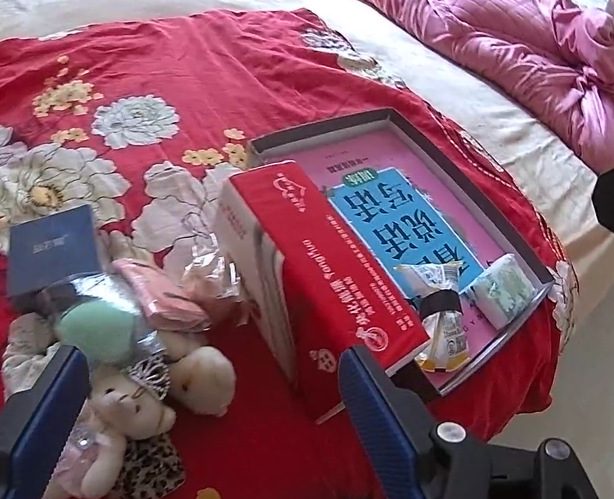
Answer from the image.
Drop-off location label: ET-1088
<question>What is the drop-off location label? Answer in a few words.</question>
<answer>ET-1088</answer>
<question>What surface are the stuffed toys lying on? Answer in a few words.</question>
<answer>A red floral cloth on a bed</answer>
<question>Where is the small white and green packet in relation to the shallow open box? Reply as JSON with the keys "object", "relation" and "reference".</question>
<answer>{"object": "small white and green packet", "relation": "in", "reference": "shallow open box"}</answer>
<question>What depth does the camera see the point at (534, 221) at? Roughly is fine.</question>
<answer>48 cm</answer>
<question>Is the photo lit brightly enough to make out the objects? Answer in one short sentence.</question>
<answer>Yes, the scene is bright enough to see the objects clearly.</answer>
